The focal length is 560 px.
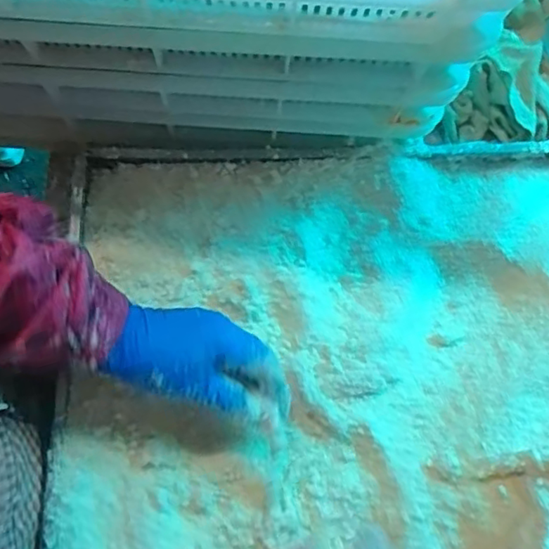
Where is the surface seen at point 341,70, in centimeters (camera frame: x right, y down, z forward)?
(5.1, -15.8, 41.3)

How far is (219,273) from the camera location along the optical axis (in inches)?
19.68

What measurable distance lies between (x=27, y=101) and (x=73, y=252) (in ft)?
0.579

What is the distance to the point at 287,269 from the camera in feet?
1.673

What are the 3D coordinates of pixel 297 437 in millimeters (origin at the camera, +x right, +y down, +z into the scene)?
(14, 116, 490)

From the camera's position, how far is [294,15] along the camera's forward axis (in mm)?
350

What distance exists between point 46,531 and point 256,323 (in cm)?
20.5

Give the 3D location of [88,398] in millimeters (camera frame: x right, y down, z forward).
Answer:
(-142, 86, 455)

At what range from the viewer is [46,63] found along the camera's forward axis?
0.412m

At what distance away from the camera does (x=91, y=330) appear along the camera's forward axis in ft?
1.234

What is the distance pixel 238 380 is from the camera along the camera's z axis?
17.16 inches

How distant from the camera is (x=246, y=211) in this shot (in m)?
0.511

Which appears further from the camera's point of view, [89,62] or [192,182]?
[192,182]

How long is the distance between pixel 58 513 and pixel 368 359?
252 mm

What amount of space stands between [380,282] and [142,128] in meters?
0.256

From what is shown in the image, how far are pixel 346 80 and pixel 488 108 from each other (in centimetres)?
24.8

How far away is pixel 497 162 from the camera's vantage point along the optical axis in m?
0.546

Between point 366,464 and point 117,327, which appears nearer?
point 117,327

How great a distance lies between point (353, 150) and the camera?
1.684 ft

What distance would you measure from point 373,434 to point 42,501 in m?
0.245
